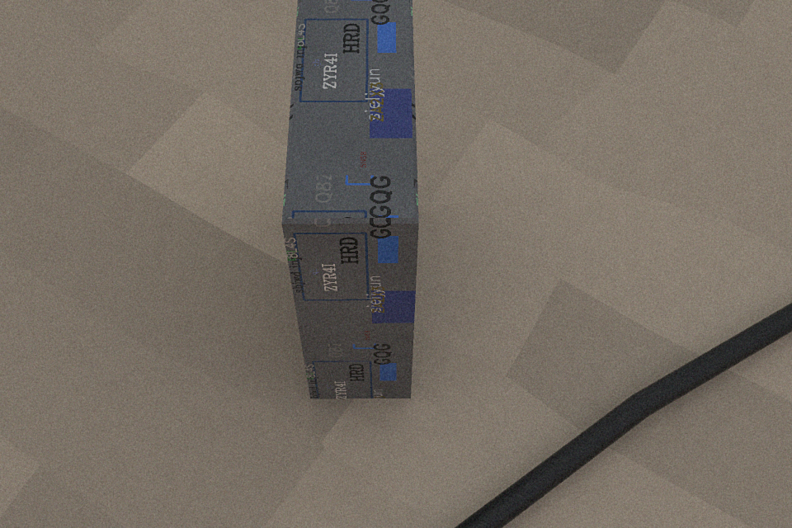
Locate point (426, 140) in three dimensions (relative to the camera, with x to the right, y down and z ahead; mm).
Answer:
(10, -40, 299)

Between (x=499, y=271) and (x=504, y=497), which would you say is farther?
(x=499, y=271)

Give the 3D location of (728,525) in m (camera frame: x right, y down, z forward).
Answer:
(0.082, 0.065, 0.230)

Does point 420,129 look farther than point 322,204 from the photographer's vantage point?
Yes

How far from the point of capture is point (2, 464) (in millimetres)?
238

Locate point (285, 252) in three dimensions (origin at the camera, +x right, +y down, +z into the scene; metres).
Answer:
(-0.033, -0.003, 0.274)

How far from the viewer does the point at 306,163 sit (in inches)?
7.45

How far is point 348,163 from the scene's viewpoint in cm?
18.9

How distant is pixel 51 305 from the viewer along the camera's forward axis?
0.866ft

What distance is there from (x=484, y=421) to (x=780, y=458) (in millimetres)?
76

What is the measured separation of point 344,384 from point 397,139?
0.075 m

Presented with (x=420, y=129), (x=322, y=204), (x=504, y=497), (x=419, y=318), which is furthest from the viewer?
(x=420, y=129)

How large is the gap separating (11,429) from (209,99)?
4.86 inches

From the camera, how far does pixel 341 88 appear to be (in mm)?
201

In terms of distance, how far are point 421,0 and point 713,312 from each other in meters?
0.153

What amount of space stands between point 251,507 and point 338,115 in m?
0.101

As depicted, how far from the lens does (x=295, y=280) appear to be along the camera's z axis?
19.9cm

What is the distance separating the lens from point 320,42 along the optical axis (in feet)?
0.684

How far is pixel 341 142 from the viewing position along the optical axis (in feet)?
0.631

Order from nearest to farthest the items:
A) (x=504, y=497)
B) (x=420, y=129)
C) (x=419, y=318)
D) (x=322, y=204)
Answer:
(x=322, y=204)
(x=504, y=497)
(x=419, y=318)
(x=420, y=129)

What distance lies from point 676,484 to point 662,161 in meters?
0.107

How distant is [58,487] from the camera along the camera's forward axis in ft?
0.770

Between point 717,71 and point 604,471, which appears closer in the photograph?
point 604,471
